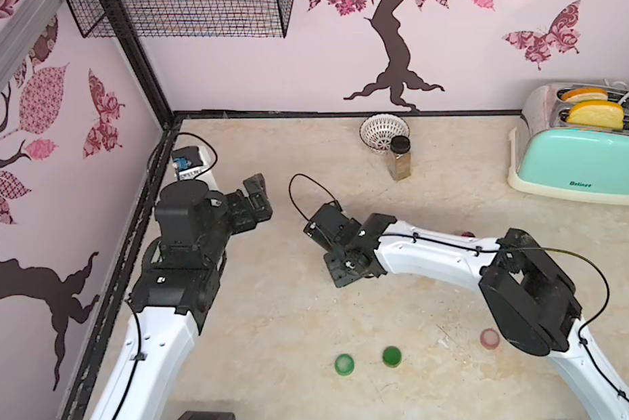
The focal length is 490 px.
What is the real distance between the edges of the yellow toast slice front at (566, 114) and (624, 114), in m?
0.107
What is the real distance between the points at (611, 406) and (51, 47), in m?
1.020
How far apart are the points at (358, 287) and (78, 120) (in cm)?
58.7
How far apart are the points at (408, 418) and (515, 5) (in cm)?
83.3
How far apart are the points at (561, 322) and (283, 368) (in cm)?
49.3
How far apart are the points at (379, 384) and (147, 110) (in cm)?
83.9
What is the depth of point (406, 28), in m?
1.099
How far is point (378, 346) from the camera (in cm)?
87.5
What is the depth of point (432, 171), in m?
1.122
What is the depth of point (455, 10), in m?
1.059
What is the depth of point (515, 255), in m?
0.609
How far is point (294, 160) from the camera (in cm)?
115.8
